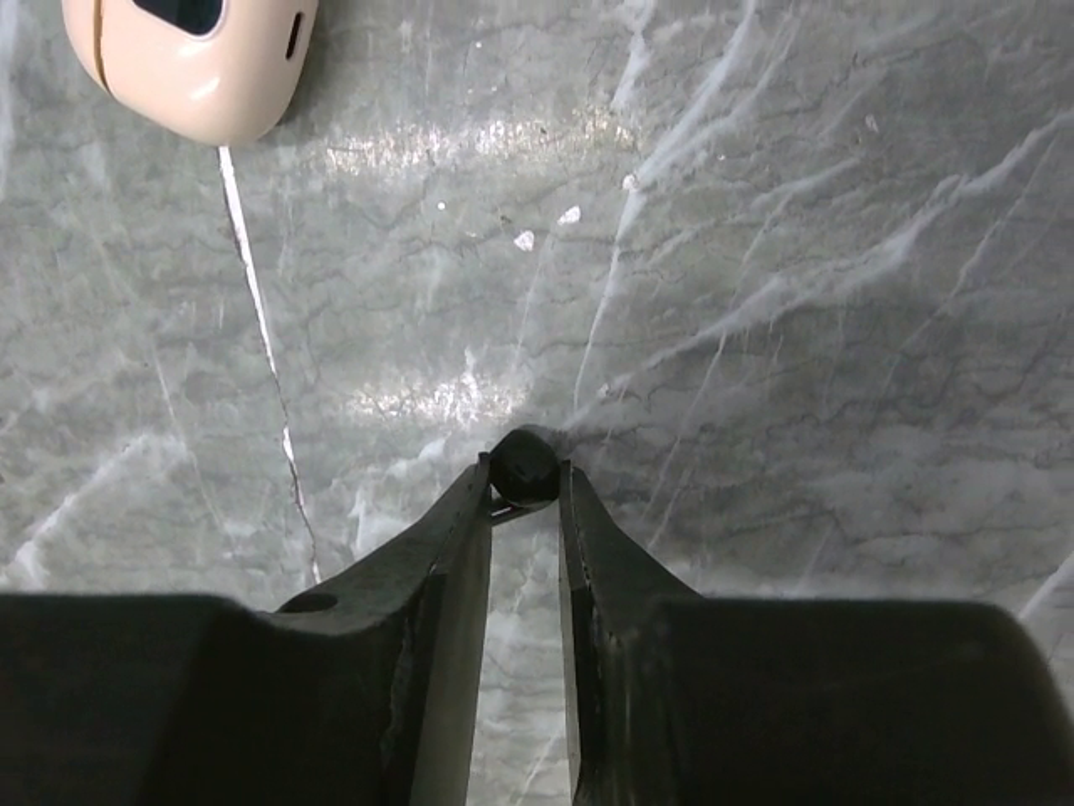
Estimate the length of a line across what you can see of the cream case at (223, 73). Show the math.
Actual size ≈ 4.0 cm
Endpoints: (89, 73), (299, 73)
Size in pixels = 299 - 89 = 210 px
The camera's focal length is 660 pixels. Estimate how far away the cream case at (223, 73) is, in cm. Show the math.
Distance = focal length × actual size / size in pixels = 660 × 4.0 / 210 = 12.6 cm
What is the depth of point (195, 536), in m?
0.193
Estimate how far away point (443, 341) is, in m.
0.150
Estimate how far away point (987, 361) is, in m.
0.121
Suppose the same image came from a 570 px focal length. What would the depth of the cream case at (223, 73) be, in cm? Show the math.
Distance = focal length × actual size / size in pixels = 570 × 4.0 / 210 = 10.9 cm
